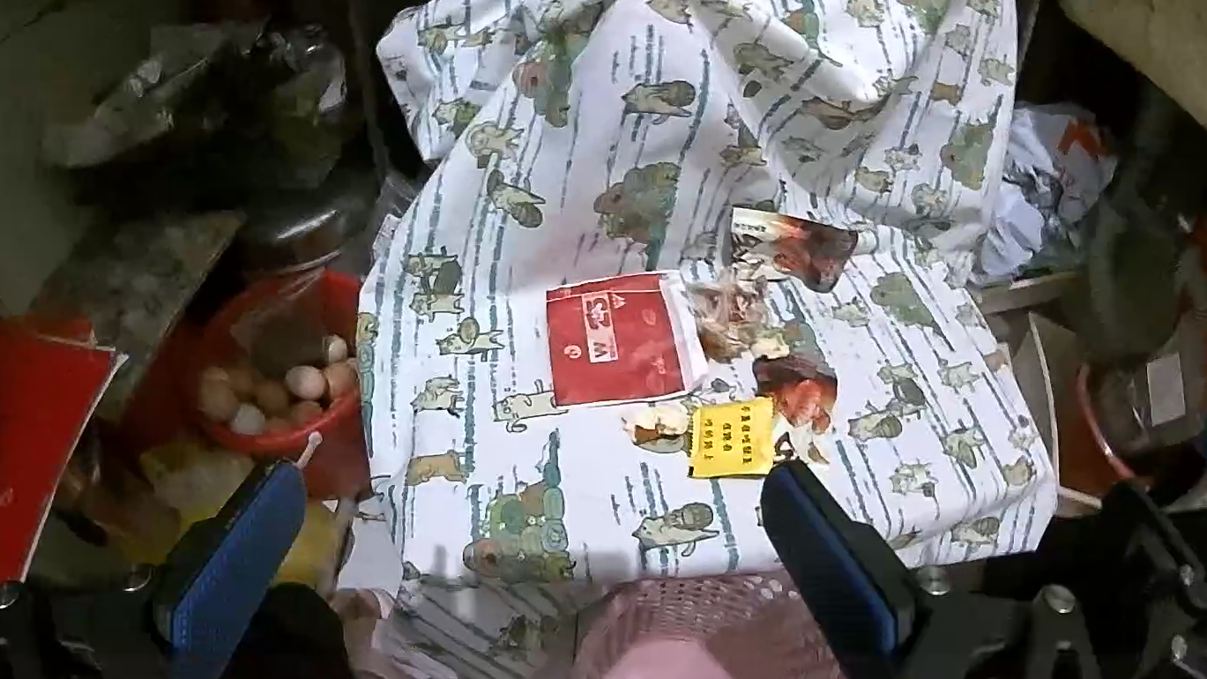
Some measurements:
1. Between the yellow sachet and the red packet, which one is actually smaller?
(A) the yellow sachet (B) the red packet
(A)
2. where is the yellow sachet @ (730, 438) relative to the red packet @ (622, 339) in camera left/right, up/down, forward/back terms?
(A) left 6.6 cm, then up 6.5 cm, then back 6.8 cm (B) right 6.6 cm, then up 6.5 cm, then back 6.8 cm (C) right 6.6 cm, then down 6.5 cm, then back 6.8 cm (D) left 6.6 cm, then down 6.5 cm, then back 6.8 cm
(C)
